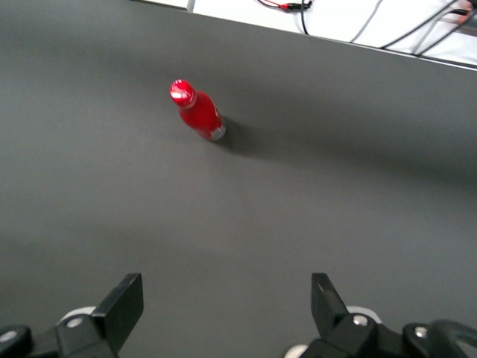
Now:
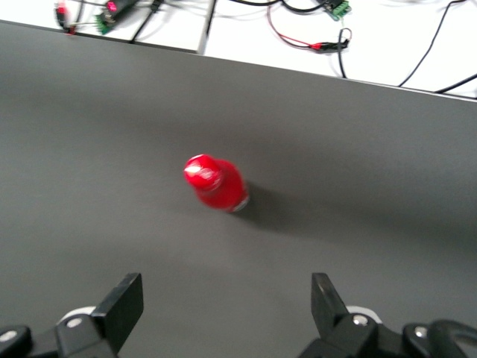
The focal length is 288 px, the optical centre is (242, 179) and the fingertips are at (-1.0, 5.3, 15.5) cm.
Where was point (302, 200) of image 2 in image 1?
[267, 132]
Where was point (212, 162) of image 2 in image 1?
[190, 88]
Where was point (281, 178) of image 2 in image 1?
[251, 115]
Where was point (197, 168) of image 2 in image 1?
[178, 91]
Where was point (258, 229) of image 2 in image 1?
[233, 153]
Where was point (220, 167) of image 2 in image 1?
[196, 93]
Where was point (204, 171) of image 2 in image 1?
[183, 92]
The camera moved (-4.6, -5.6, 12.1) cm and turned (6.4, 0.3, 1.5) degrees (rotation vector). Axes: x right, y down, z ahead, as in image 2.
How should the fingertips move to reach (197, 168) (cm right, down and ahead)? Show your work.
In image 1: (178, 91)
Lens distortion: small
Corrected for the turn = (178, 91) rotated by (-6.4, -0.3, -1.5) degrees = (176, 127)
Disparity in y = 127 - 168 = -41 px
Pixels from centre = 127 - 179 = -52 px
Depth = (focal length * move down - pixels from centre * move ahead) / disparity = (288 * (-5.6) - (-52) * 12.1) / (-41) = (-1612.8 - (-629.2)) / (-41) = -983.6 / (-41) = 24.0 cm
Right of the camera = (x - centre x) * depth / focal length = (197 - 242) * 24.0 / 288 = -3.8 cm
Down from the camera = (y - centre y) * depth / focal length = (168 - 179) * 24.0 / 288 = -0.9 cm
From the fingertips = (right, down, depth) - fingertips = (-3.8, -0.9, 24.0) - (-1.0, 5.3, 15.5) = (-2.8, -6.2, 8.5) cm
If I closed now, would that point be between the fingertips? no
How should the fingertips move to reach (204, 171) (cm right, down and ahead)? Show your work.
In image 1: (183, 92)
Lens distortion: small
Corrected for the turn = (183, 92) rotated by (-6.4, -0.3, -1.5) degrees = (181, 128)
Disparity in y = 128 - 171 = -43 px
Pixels from centre = 128 - 179 = -51 px
Depth = (focal length * move down - pixels from centre * move ahead) / disparity = (288 * (-5.6) - (-51) * 12.1) / (-43) = (-1612.8 - (-617.1)) / (-43) = -995.7 / (-43) = 23.2 cm
Right of the camera = (x - centre x) * depth / focal length = (204 - 242) * 23.2 / 288 = -3.1 cm
Down from the camera = (y - centre y) * depth / focal length = (171 - 179) * 23.2 / 288 = -0.6 cm
From the fingertips = (right, down, depth) - fingertips = (-3.1, -0.6, 23.2) - (-1.0, 5.3, 15.5) = (-2.1, -5.9, 7.7) cm
If I closed now, would that point be between the fingertips? no
